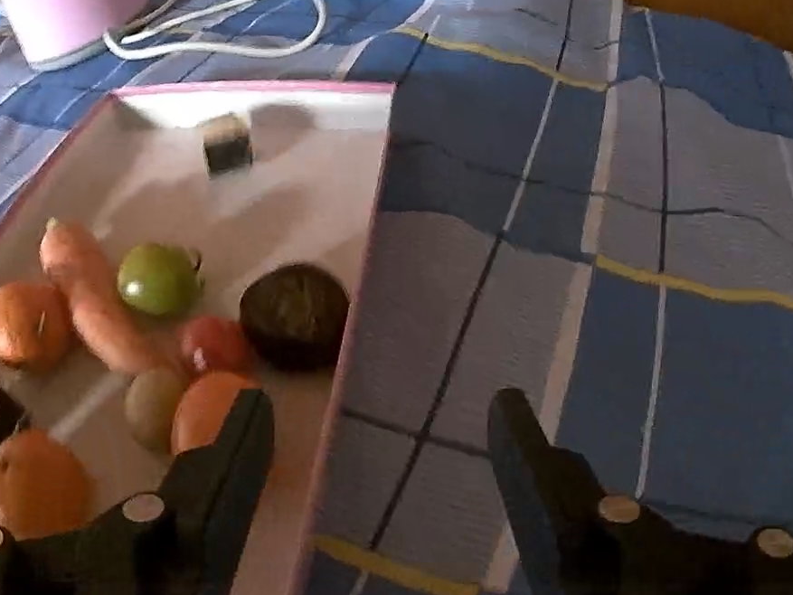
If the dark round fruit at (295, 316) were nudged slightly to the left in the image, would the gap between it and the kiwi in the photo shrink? yes
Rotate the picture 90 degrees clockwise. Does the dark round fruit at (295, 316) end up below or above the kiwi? below
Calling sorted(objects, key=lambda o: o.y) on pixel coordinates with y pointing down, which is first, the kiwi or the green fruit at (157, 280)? the green fruit
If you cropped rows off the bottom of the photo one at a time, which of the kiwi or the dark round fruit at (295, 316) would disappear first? the kiwi
